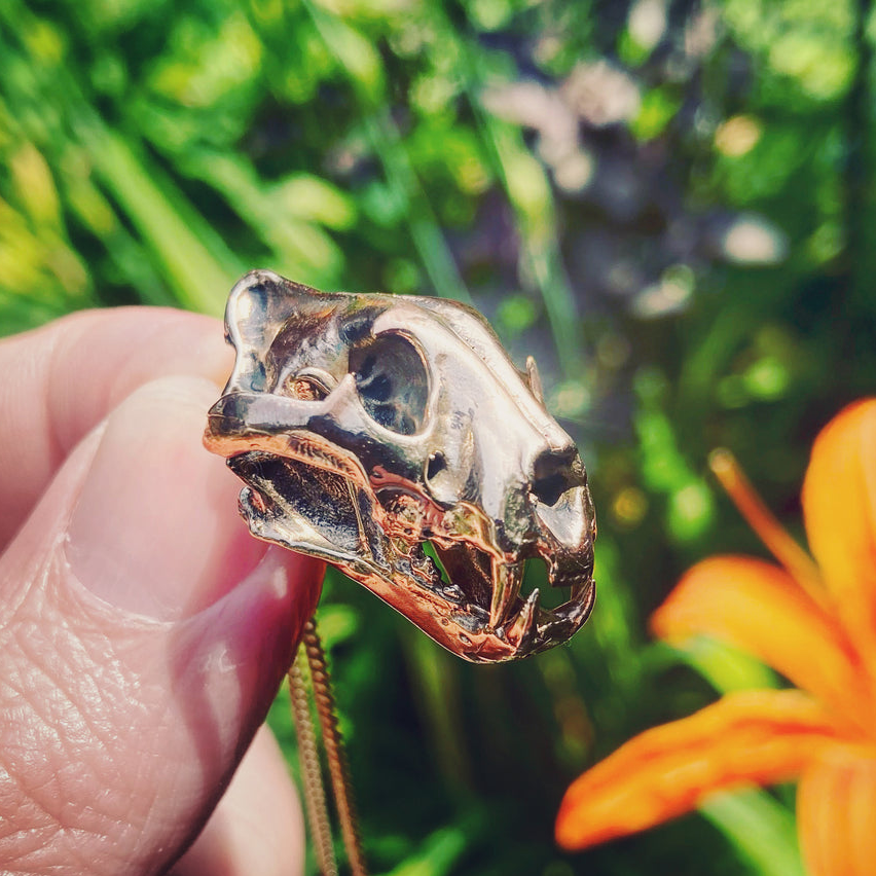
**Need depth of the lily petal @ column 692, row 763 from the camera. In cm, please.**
22.6

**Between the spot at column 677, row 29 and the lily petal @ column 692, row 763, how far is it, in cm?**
20.9

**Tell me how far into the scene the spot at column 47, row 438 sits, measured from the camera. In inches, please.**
9.1

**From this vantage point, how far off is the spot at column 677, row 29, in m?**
0.323

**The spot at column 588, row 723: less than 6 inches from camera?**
no

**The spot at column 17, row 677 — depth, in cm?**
16.0

